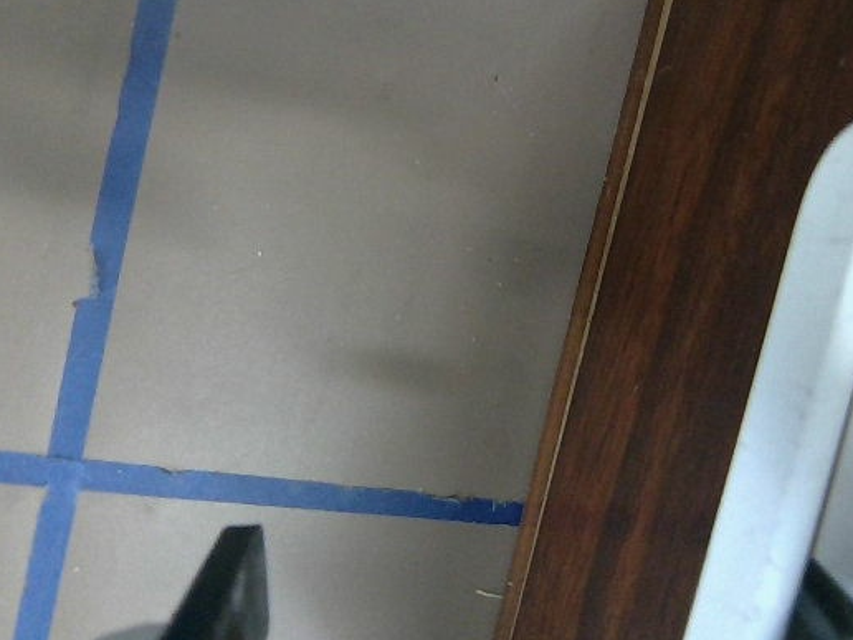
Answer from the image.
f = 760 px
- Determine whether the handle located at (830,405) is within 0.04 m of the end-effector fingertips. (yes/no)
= No.
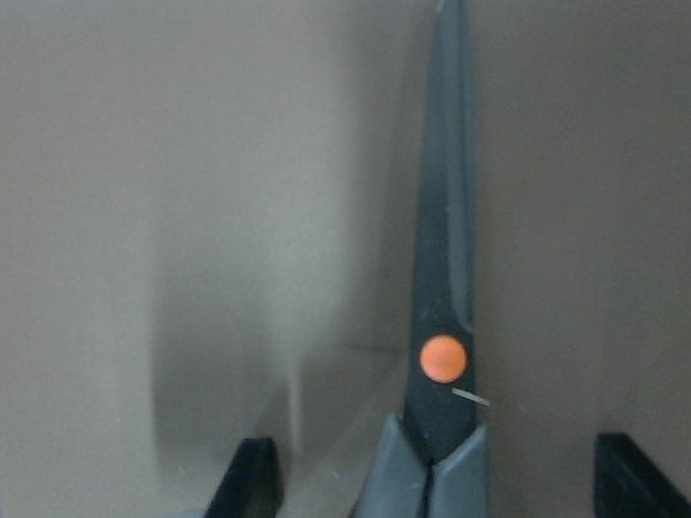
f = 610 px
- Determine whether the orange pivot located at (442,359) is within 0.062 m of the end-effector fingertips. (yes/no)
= Yes.
